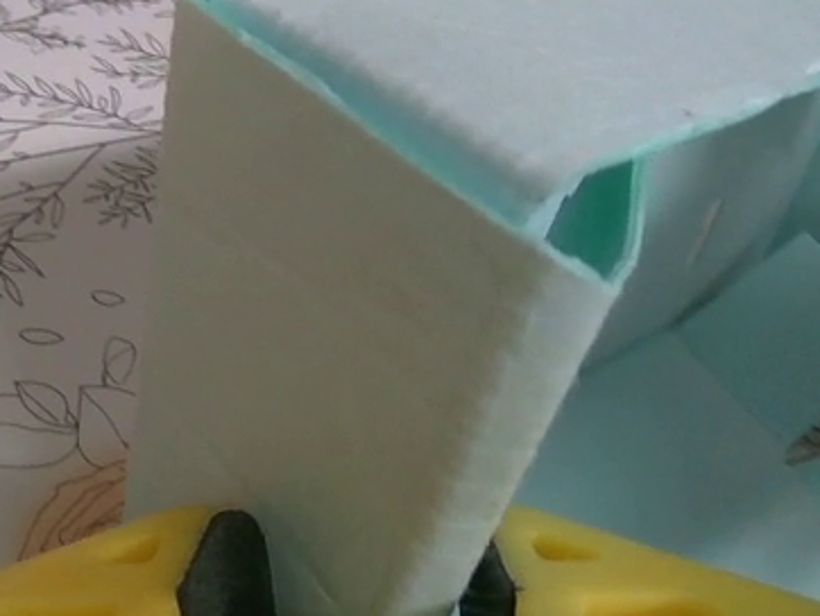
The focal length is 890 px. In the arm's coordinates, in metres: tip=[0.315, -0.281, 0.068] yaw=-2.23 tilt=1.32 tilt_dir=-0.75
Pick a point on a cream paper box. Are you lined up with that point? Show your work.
Cream paper box: pixel (447, 164)
Spot straight below the gripper: (348, 543)
Gap right in the picture ~ -0.009 m (measured parallel to the ground, though from here the point appears right of the landing spot)
Gap up in the picture ~ -0.001 m
Picture right, in the arm's axes = (cos(yaw), sin(yaw)) = (cos(-2.23), sin(-2.23)) = (-0.612, -0.790)
Picture up, in the arm's axes = (-sin(yaw), cos(yaw)) = (0.790, -0.612)
Move = gap right * picture right + gap up * picture up = -0.009 * (-0.612, -0.790) + (-0.001) * (0.790, -0.612) = (0.005, 0.008) m
New position = tip + move = (0.315, -0.281) + (0.005, 0.008) = (0.320, -0.273) m
Distance to move = sqrt(0.005**2 + 0.008**2) = 0.009 m
Lined up (within 0.02 m)? 0.009 < 0.02, so yes
